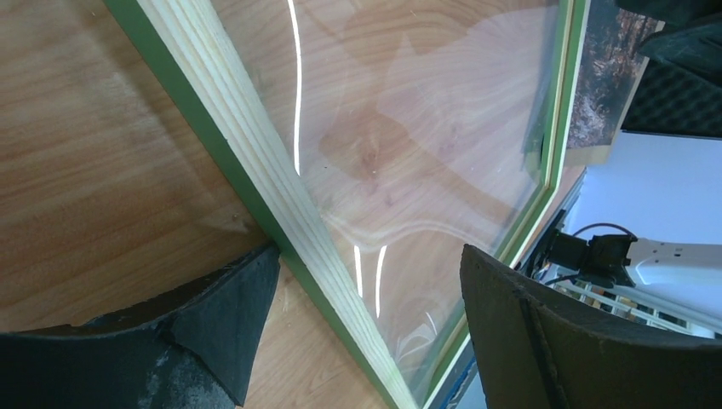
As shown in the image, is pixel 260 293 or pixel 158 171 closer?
pixel 158 171

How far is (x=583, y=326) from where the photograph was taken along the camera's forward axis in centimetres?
7.1

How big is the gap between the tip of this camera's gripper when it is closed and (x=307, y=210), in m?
0.028

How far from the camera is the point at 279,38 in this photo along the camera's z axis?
0.410ft

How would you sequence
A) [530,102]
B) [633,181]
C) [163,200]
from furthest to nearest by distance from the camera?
[633,181] → [530,102] → [163,200]

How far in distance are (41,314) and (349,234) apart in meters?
0.124

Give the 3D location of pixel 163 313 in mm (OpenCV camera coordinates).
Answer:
(-44, 22, 78)

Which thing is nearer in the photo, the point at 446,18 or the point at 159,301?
the point at 159,301

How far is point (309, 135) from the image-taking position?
0.149 m

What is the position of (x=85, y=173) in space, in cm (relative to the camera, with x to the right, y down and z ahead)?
(-7.2, -0.9, 9.2)

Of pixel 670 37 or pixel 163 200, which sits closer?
pixel 163 200

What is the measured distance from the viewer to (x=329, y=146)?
0.161 metres

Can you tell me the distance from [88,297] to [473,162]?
0.867ft

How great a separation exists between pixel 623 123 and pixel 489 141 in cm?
56.5

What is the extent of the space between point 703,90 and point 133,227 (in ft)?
2.913

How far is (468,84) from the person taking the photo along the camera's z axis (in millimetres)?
249

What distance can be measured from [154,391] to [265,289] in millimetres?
71

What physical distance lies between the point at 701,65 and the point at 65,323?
39.5 cm

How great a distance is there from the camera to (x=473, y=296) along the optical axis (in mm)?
127

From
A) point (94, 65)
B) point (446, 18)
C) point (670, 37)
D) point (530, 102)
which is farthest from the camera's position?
point (530, 102)

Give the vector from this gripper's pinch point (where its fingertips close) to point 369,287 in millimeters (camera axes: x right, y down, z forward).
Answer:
(3, 31, 76)

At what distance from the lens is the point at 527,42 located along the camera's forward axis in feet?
1.022

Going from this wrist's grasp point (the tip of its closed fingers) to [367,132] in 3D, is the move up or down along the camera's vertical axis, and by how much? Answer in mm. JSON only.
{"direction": "up", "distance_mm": 54}

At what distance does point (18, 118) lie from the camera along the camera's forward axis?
3.14 inches

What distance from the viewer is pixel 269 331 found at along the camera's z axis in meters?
0.165

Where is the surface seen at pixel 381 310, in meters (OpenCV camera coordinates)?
(0.010, 0.069, 0.248)

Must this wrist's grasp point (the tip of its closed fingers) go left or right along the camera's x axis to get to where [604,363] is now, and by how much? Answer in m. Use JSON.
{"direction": "right", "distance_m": 0.040}
